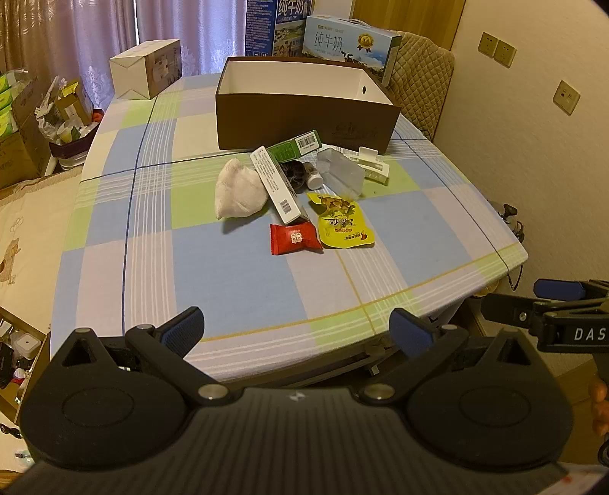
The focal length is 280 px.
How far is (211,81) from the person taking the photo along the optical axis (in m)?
0.717

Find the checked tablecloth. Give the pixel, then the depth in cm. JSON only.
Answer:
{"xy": [236, 267], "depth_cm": 35.8}

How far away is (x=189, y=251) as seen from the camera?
0.364 m

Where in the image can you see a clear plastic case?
[341,171]

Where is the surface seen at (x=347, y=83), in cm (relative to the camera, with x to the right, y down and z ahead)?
(13.2, -41.4, 65.3)

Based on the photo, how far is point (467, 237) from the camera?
0.438 meters

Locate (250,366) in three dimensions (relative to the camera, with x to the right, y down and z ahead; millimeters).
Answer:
(-51, 135, 284)

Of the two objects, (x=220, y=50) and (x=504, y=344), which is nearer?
(x=504, y=344)

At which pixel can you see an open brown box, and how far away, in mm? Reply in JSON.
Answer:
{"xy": [305, 122], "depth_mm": 484}

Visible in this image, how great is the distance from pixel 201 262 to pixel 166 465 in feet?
1.105

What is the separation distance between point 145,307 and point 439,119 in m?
1.314

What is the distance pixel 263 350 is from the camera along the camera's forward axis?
0.296 m

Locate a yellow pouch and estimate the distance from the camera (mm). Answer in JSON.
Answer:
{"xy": [343, 223], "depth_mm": 408}

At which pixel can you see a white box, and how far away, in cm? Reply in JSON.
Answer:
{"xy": [147, 71], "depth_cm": 56.0}

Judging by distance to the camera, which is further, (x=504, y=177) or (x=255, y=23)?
(x=504, y=177)

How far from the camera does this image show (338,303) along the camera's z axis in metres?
0.340

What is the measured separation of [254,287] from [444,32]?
3.997ft

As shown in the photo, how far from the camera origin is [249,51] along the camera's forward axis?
667 millimetres

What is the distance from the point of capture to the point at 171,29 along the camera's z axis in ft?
3.777

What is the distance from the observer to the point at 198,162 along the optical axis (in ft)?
1.597

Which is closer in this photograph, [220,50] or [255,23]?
[255,23]

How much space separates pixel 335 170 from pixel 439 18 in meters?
0.963

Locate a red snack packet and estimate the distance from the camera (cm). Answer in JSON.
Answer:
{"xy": [295, 239], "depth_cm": 37.1}
